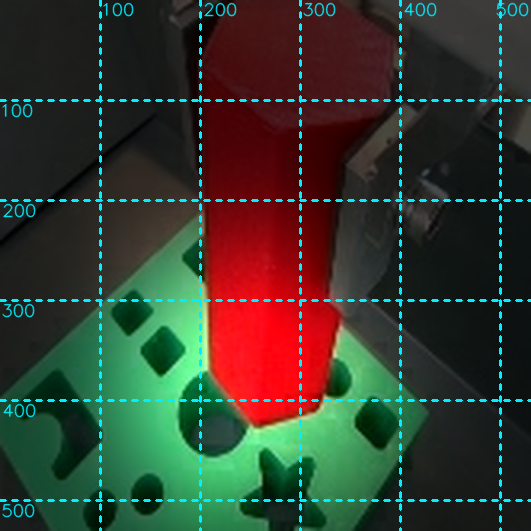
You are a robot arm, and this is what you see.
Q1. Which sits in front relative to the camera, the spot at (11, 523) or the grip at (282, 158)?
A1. grip at (282, 158)

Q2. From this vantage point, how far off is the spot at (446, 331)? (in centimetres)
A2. 42.3

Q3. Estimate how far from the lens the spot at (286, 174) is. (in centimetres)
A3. 12.3

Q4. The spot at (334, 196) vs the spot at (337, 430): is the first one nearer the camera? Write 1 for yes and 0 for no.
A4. 1

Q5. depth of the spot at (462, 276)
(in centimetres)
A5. 38.7

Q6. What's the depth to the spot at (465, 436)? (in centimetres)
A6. 40.7

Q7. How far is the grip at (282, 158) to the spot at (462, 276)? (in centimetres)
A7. 30.5

